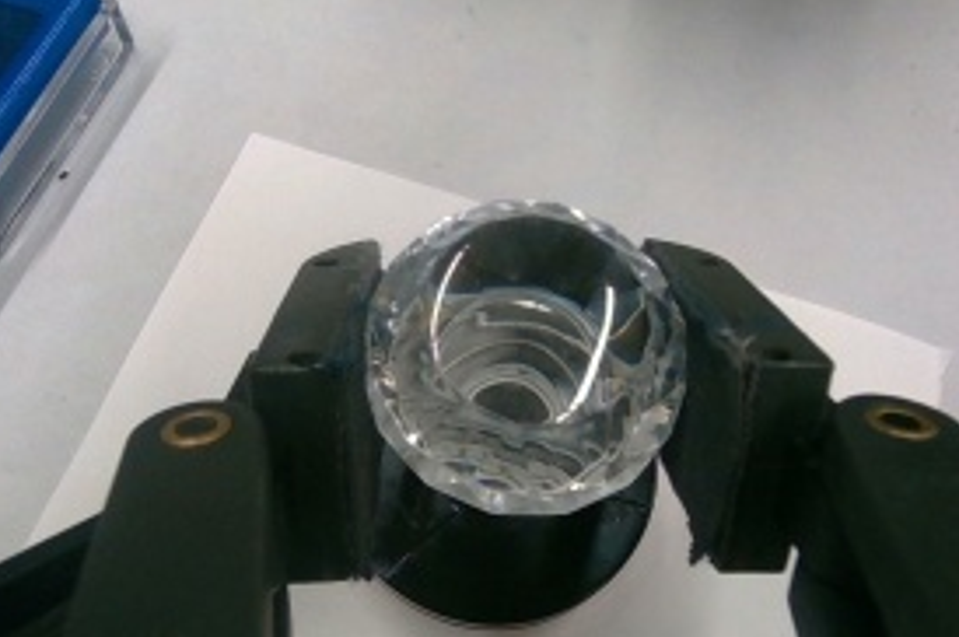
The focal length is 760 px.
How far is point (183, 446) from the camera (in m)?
0.074
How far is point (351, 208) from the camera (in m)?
0.156
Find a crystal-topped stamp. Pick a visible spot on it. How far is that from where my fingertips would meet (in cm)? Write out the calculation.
Where the fingertips would meet: at (507, 324), depth ≈ 10.8 cm
Crystal-topped stamp: at (526, 372), depth ≈ 8.9 cm
Forward = object depth − fingertip depth = 8.9 − 10.8 = -1.9 cm
Right of the fingertips ≈ 0.2 cm
Down from the fingertips ≈ 0.6 cm
Total distance = √(forward² + right² + down²) = √((-1.9)² + 0.2² + 0.6²) = 2.0 cm
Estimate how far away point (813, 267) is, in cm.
15.8
